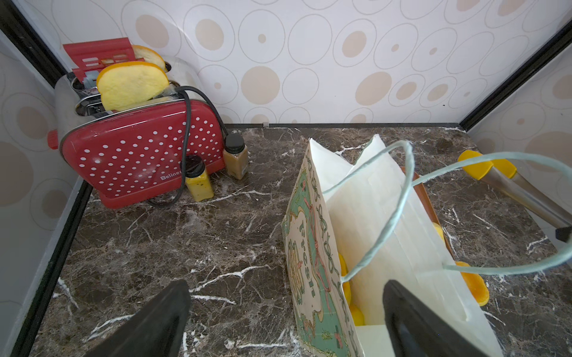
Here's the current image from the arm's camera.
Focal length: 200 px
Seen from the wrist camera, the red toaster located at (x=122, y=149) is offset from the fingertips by 0.26 m to the left.
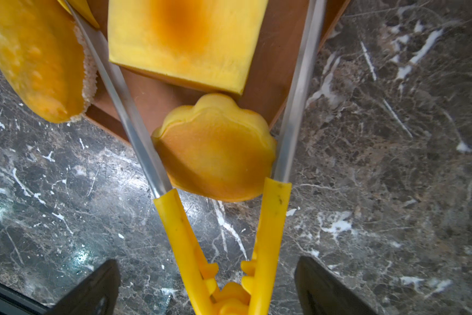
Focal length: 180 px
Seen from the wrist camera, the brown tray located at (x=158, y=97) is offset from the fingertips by 0.05 m to the left.
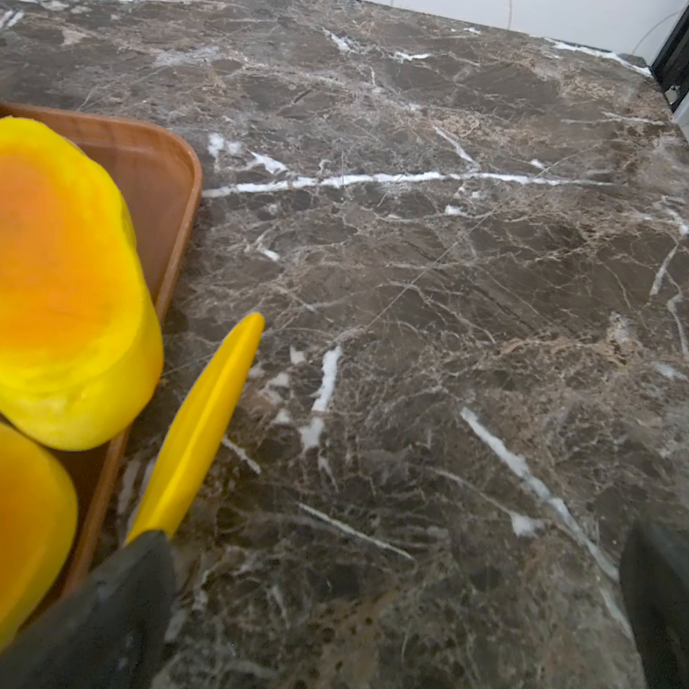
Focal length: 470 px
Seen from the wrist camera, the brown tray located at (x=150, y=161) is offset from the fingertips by 0.12 m to the left.
